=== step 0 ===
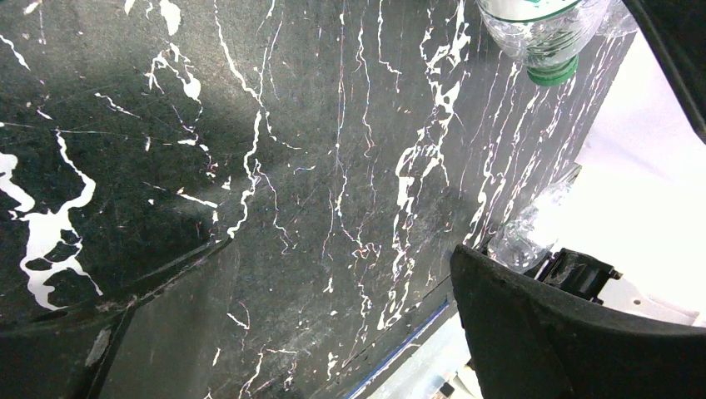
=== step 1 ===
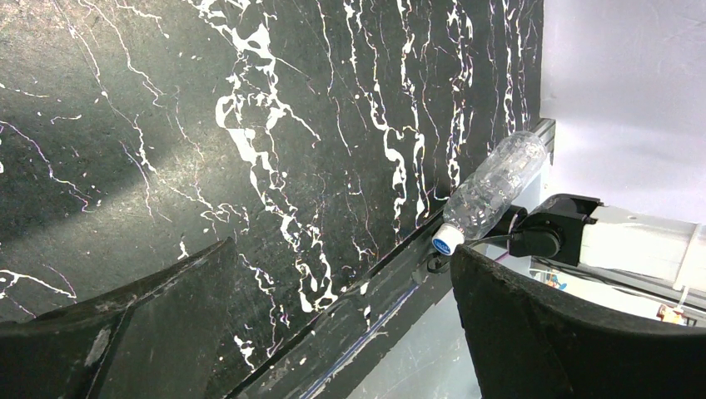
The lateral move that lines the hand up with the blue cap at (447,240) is 11.7 centimetres to the right.
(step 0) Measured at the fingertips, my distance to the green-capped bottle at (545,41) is 15.2 centimetres.
